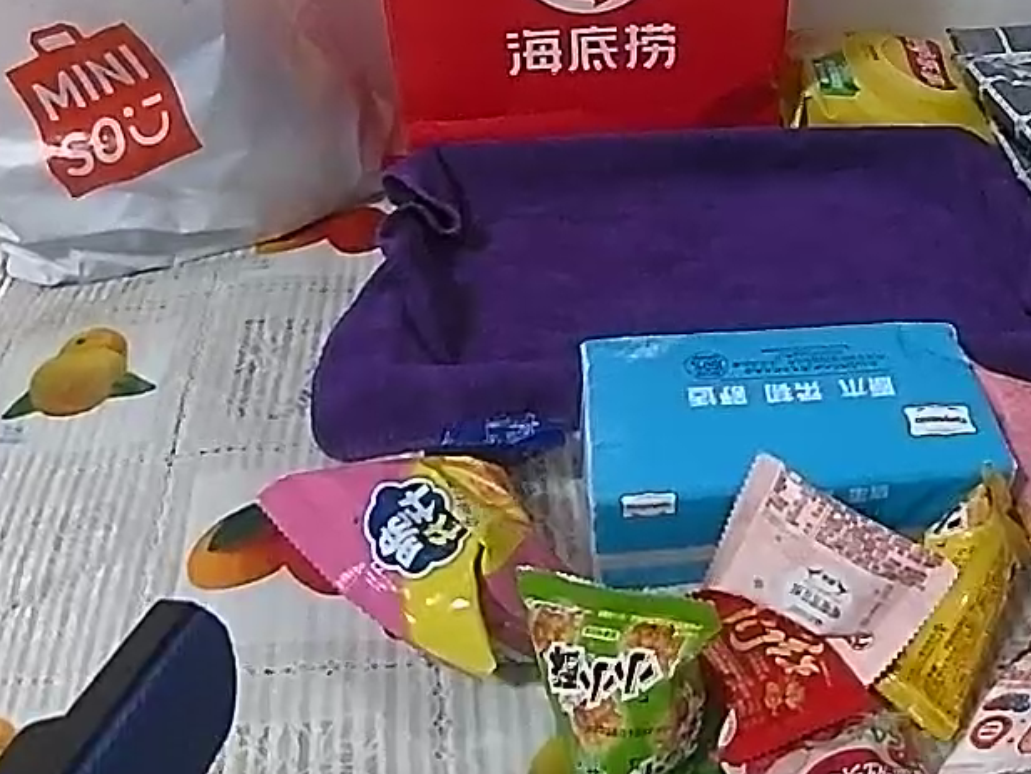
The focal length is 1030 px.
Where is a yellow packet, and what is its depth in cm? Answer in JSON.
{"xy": [981, 542], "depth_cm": 32.5}
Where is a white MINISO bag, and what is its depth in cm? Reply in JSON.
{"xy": [99, 50], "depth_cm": 45.5}
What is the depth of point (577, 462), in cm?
42.9
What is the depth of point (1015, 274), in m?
0.511
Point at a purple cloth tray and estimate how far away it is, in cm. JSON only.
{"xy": [527, 248], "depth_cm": 55.5}
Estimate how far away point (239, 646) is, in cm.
34.9
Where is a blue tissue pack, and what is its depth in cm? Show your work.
Pixel: (879, 413)
Edge pixels: (585, 464), (1004, 441)
Size in pixels = √((1004 − 585)² + (464 − 441)²) = 420 px
Actual size ≈ 15.3 cm
Depth = focal length × actual size / size in pixels = 1030 × 15.3 / 420 = 37.5 cm
